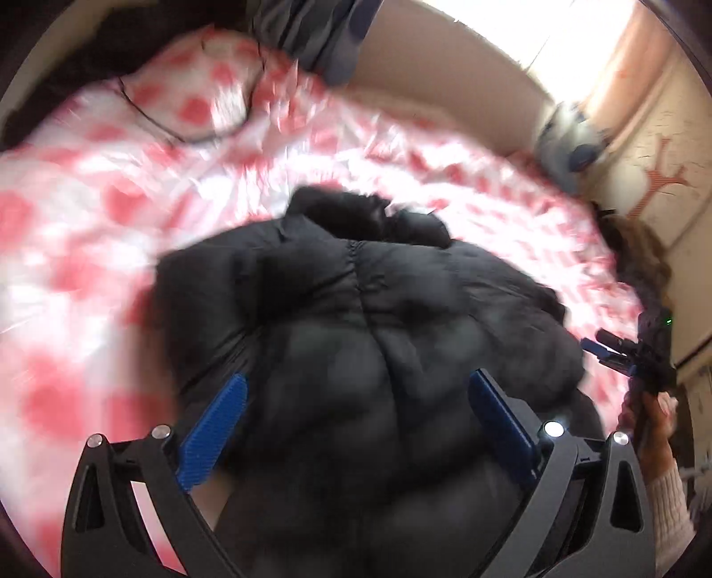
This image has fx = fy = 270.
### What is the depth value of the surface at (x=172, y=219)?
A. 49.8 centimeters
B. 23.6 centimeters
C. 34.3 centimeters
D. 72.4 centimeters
B

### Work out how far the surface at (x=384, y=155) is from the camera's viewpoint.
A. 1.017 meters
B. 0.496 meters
B

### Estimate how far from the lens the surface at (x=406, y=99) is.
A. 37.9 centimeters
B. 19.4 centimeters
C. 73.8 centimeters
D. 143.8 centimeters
C

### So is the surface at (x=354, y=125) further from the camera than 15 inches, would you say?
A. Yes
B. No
A

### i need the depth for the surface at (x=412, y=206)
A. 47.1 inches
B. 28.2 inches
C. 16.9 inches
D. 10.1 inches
C

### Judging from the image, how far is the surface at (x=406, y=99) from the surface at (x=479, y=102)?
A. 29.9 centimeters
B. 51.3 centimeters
A

